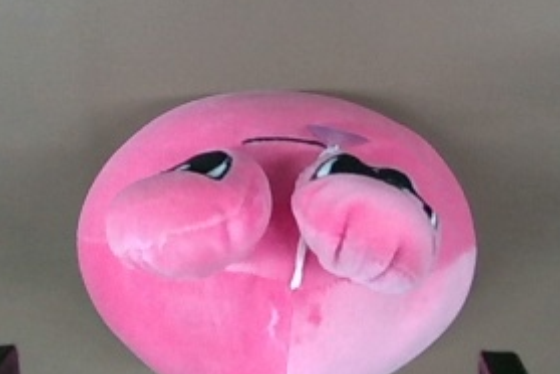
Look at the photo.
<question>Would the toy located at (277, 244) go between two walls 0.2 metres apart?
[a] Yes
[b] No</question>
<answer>[a] Yes</answer>
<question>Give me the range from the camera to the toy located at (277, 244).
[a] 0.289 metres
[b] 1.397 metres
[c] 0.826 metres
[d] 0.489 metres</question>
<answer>[a] 0.289 metres</answer>
